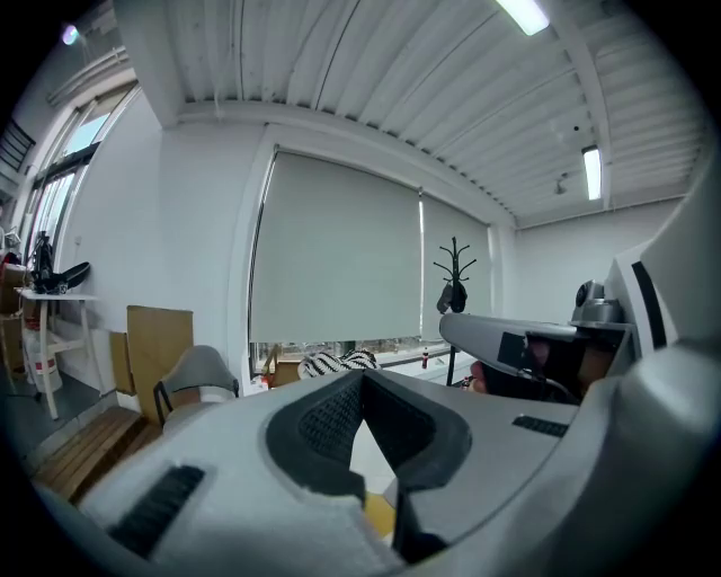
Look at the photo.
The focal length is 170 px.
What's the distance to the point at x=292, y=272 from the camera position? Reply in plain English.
Looks like 4.5 ft.
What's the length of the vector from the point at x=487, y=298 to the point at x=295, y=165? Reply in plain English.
It's about 10.7 ft.
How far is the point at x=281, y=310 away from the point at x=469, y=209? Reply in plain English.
Straight line: 9.6 ft.
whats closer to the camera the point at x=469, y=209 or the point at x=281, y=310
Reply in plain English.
The point at x=281, y=310.
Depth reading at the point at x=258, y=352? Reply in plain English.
Roughly 4.4 ft from the viewpoint.
